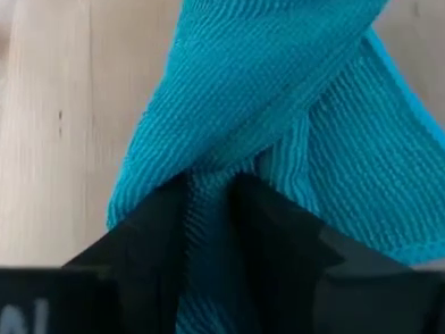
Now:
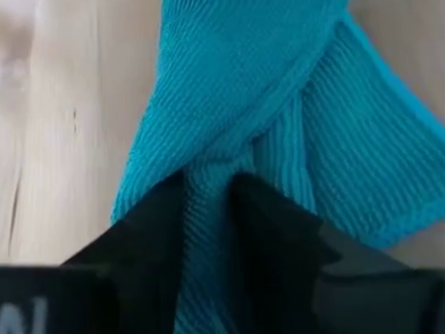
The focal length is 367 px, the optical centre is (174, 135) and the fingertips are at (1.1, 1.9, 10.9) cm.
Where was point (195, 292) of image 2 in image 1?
[196, 295]
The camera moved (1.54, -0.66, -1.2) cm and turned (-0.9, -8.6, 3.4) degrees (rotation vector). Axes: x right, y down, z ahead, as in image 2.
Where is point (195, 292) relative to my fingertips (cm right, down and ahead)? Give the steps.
Same point in image 1: (196, 295)
Lens distortion: small
With the camera's turn undone = (196, 295) rotated by (0.9, 8.6, -3.4) degrees = (261, 288)
Shift in x = 261 - 195 = 66 px
Pixels from centre = 261 - 174 = 87 px
Depth = (focal length * move right - pixels from centre * move ahead) / shift = (367 * 1.54 - 87 * (-1.2)) / 66 = (565.18 - (-104.4)) / 66 = 669.58 / 66 = 10.1 cm
Right of the camera = (x - centre x) * depth / focal length = (195 - 174) * 10.1 / 367 = 0.6 cm
Down from the camera = (y - centre y) * depth / focal length = (292 - 135) * 10.1 / 367 = 4.3 cm
From the fingertips = (right, down, depth) - fingertips = (0.6, 4.3, 10.1) - (1.1, 1.9, 10.9) = (-0.5, 2.4, -0.8) cm
Between the fingers? no
